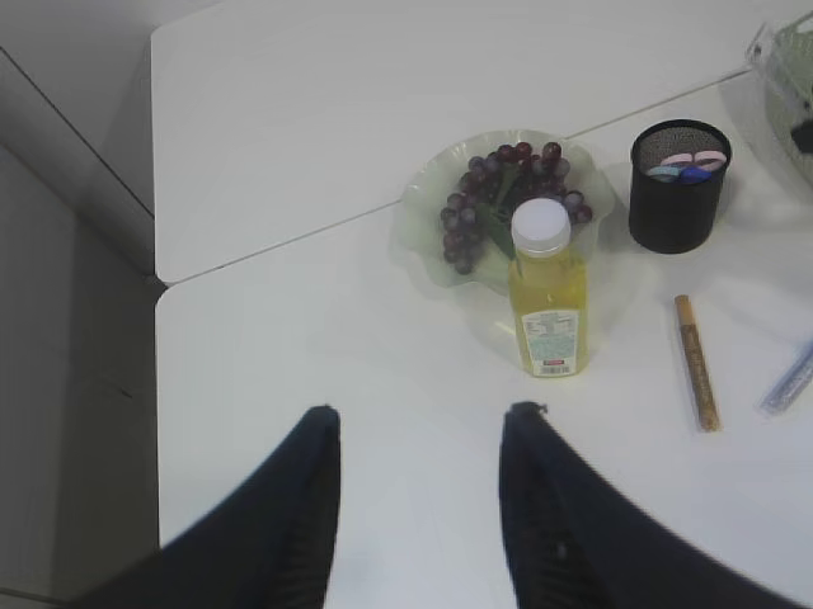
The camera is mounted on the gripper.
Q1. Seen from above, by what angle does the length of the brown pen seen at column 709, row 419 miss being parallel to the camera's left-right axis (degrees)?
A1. 88

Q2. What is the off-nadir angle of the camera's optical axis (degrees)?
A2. 34

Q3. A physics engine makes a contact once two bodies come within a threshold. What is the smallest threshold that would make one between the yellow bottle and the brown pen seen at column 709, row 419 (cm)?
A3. 8.5

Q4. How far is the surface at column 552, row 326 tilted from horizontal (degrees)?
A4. 89

